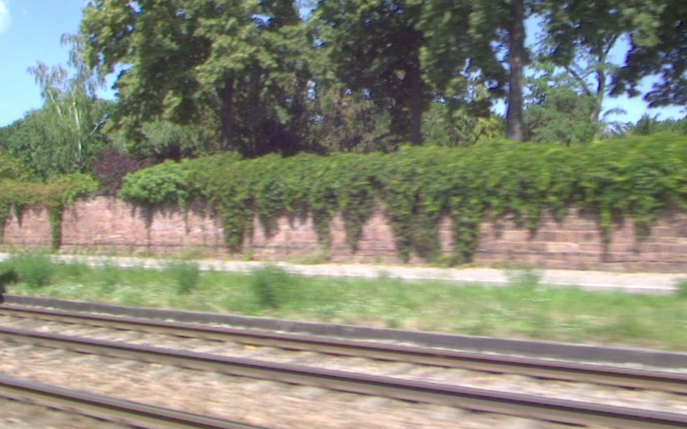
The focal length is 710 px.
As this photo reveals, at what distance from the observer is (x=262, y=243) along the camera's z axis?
20633 millimetres

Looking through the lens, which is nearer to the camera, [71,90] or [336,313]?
[336,313]

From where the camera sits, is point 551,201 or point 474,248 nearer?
point 551,201

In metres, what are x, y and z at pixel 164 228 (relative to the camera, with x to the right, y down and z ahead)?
(-5.64, 0.43, 22.98)

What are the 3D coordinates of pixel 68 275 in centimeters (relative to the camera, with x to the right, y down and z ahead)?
(-588, 125, 1565)

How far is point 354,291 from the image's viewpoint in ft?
38.5

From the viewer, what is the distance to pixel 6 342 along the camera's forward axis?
923 centimetres

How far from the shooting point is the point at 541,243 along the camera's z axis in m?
15.9

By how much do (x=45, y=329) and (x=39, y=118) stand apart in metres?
42.2

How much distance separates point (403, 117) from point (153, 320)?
1861cm

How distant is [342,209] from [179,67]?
29.9ft

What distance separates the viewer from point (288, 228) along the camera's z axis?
65.8 ft

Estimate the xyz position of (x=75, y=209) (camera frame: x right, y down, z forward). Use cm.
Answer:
(-937, -15, 2557)

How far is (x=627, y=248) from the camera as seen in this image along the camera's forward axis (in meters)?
14.7

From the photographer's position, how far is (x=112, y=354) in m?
8.16

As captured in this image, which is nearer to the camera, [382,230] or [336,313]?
[336,313]

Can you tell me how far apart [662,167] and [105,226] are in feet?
58.9

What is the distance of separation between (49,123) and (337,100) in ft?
75.3

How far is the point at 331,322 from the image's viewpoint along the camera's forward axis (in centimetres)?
940

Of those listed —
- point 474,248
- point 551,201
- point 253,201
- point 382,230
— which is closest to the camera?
point 551,201

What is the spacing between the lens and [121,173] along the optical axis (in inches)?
967

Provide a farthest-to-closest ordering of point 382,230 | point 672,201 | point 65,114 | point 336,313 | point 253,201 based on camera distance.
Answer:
point 65,114 > point 253,201 > point 382,230 > point 672,201 > point 336,313

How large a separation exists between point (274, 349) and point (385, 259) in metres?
9.80
